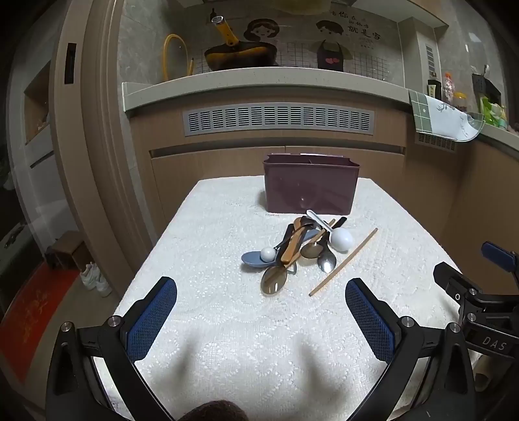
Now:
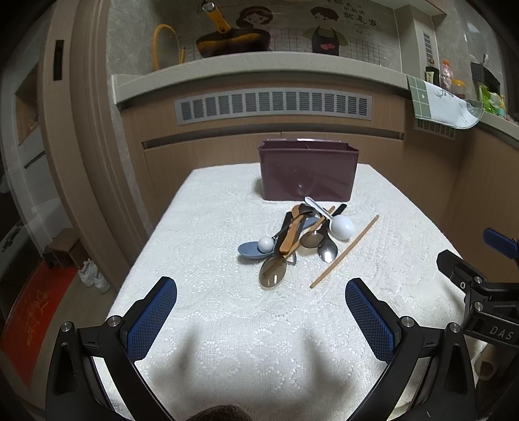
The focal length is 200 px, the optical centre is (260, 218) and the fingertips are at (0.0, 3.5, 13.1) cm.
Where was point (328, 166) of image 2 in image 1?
[330, 181]
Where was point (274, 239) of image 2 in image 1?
[276, 249]
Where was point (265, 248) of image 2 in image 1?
[267, 258]
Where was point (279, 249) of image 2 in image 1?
[280, 258]
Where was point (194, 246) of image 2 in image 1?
[199, 254]
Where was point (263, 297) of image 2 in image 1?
[264, 303]
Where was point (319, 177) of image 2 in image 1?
[320, 191]
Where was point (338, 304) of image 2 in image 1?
[335, 312]
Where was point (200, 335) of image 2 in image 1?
[203, 338]
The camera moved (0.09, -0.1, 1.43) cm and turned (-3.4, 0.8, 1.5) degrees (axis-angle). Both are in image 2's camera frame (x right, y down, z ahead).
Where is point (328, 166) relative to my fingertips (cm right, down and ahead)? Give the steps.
Same point in image 1: (330, 181)
Lens distortion: small
Corrected for the turn = (330, 181) rotated by (3.4, -0.8, -1.5) degrees = (327, 167)
Disparity in x = 327 − 328 = -1 px, too small to triangulate
Depth ≈ 33.3 cm
Right of the camera ≈ 12.2 cm
Down from the camera ≈ -9.2 cm
Offset = (right, down, depth) − fingertips = (12.2, -9.2, 33.3) − (0.0, 3.5, 13.1) = (12.2, -12.7, 20.2) cm
Between the fingers? no
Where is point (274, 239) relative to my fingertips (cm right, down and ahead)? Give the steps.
Same point in image 1: (276, 249)
Lens distortion: small
Corrected for the turn = (276, 249) rotated by (3.4, -0.8, -1.5) degrees = (274, 237)
Disparity in y = 237 − 239 = -2 px, too small to triangulate
Depth ≈ 27.8 cm
Right of the camera ≈ 2.1 cm
Down from the camera ≈ 3.0 cm
Offset = (right, down, depth) − fingertips = (2.1, 3.0, 27.8) − (0.0, 3.5, 13.1) = (2.1, -0.5, 14.7) cm
Between the fingers? no
